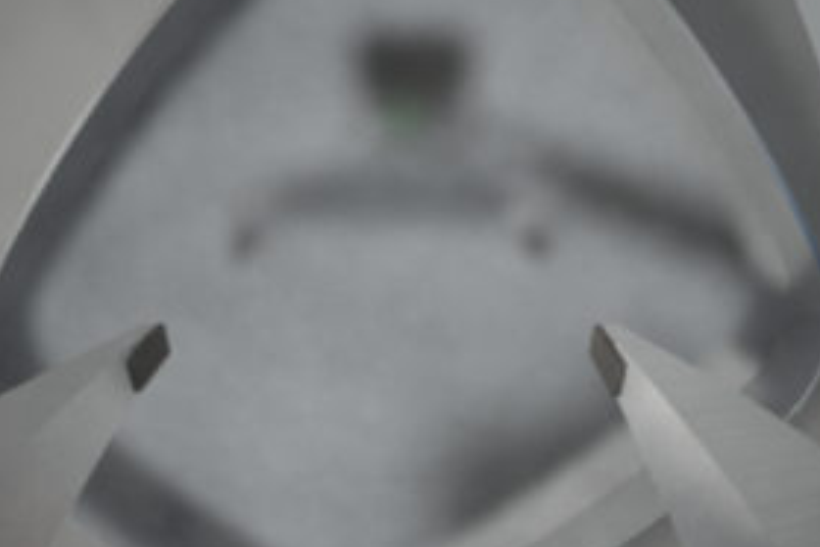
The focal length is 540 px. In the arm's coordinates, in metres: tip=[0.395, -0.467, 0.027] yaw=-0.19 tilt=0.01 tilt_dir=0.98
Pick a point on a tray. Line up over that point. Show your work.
Tray: at (401, 248)
Where the gripper would land: (381, 287)
Gap right in the picture ≈ 0.006 m
Gap up in the picture ≈ 0.012 m
Picture right, in the arm's axes = (cos(yaw), sin(yaw)) = (cos(-0.19), sin(-0.19)) = (0.982, -0.189)
Picture up, in the arm's axes = (-sin(yaw), cos(yaw)) = (0.189, 0.982)
Move = gap right × picture right + gap up × picture up = 0.006 × (0.982, -0.189) + 0.012 × (0.189, 0.982) = (0.008, 0.011) m
New position = tip + move = (0.395, -0.467) + (0.008, 0.011) = (0.403, -0.456) m
Length of the move = √(0.008² + 0.011²) = 0.014 m
Lined up before the move (within 0.02 m)? 0.014 < 0.02, so yes
